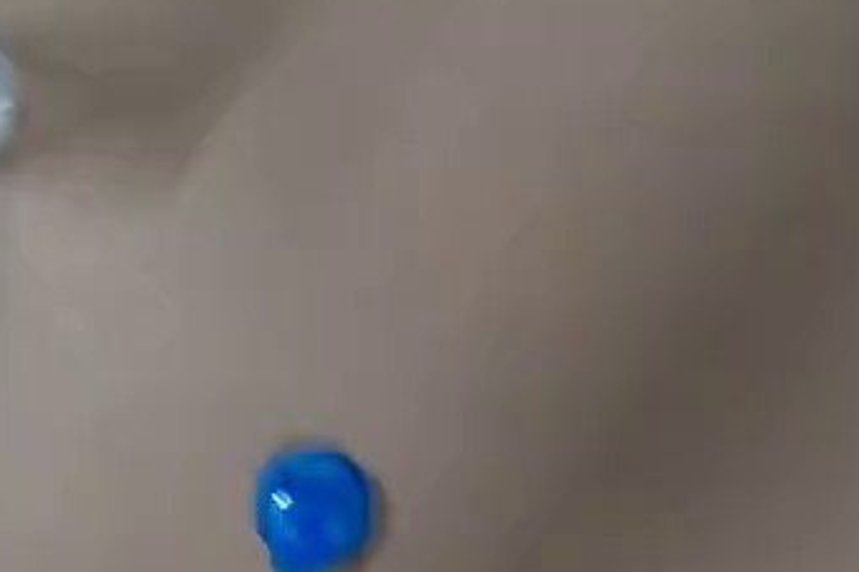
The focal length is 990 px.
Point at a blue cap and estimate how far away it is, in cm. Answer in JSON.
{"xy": [316, 509], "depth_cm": 49.6}
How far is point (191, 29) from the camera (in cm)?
56.8
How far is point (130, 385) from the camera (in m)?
0.571
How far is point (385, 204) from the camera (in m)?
0.526
